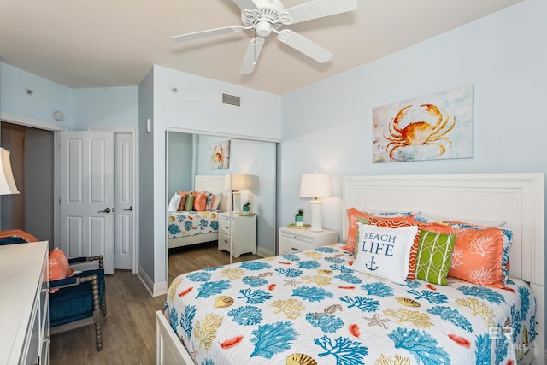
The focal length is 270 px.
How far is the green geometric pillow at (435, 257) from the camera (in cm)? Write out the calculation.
Edges: (438, 232), (431, 283)
Actual span: about 33.7 cm
Span in the image = sqrt((438 - 431)^2 + (283 - 232)^2) = 51 px
Distance from the camera = focal length * actual span / span in the image = 270 * 33.7 / 51 = 178.4 cm
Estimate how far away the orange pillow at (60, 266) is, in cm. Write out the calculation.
Edges: (56, 247), (56, 280)
Actual span: about 26.1 cm
Span in the image = 280 - 247 = 33 px
Distance from the camera = focal length * actual span / span in the image = 270 * 26.1 / 33 = 213.5 cm
